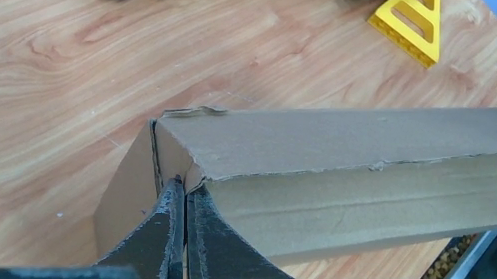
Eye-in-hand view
The cardboard at pixel (x=334, y=182) lies ahead of the gripper tips, along the gripper axis, by 2.5 centimetres.
The left/right gap between the gripper fingers and the cardboard at pixel (x=334, y=182) measures 6.5 centimetres to the right.
